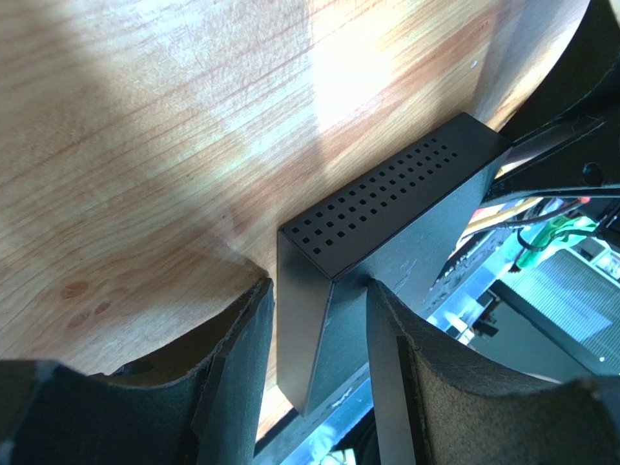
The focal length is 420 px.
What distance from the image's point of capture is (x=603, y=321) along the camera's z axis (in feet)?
13.138

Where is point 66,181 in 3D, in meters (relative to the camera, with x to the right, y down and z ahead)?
(-0.041, -0.009, 0.072)

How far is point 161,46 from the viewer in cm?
6.8

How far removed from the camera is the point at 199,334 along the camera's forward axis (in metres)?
0.092

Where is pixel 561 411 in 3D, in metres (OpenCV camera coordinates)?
(0.021, 0.015, 0.034)

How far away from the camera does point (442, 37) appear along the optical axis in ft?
0.406

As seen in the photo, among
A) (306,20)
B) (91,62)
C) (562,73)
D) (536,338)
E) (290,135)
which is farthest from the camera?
(536,338)

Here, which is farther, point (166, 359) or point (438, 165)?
point (438, 165)

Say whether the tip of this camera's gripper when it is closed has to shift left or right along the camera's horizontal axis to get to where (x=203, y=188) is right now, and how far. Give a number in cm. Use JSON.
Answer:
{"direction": "left", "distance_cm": 2.7}

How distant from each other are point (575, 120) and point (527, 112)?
0.056 ft

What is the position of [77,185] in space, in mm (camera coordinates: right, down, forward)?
(-41, -8, 74)

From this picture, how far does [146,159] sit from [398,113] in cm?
8.6

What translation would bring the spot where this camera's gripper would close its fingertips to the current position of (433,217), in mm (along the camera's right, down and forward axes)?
(42, -26, 2)

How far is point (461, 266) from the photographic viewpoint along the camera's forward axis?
44.3 centimetres

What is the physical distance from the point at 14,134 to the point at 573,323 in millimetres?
4970

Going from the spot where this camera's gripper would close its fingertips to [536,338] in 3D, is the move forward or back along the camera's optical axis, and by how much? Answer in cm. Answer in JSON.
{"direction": "forward", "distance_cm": 423.3}

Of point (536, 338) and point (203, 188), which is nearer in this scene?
point (203, 188)

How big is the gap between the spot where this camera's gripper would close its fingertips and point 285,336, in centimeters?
4.2

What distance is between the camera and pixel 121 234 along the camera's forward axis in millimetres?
88

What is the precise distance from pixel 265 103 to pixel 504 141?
0.373 feet

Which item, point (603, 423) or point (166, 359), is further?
point (166, 359)

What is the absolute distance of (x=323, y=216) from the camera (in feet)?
0.439

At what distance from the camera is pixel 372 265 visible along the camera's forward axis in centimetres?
13.8

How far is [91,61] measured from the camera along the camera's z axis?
0.203 feet

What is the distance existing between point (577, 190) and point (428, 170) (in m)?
0.062

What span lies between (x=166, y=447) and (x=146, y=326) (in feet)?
0.219

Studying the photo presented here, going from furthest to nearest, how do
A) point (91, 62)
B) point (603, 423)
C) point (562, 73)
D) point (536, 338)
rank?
point (536, 338), point (562, 73), point (91, 62), point (603, 423)
